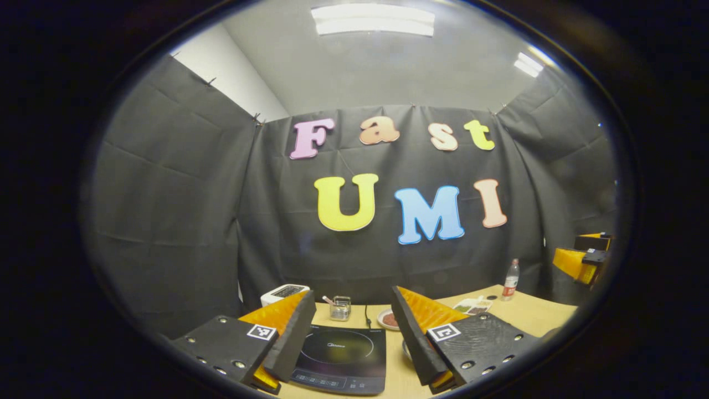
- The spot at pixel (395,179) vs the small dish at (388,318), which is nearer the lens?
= small dish at (388,318)
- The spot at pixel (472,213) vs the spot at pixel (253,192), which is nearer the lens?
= spot at pixel (472,213)
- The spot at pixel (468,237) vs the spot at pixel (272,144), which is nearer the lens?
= spot at pixel (468,237)
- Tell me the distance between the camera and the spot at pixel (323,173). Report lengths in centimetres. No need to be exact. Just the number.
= 103
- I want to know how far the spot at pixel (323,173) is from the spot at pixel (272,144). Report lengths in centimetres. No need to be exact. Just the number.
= 53
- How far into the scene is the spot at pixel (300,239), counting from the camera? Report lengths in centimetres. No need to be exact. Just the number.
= 92
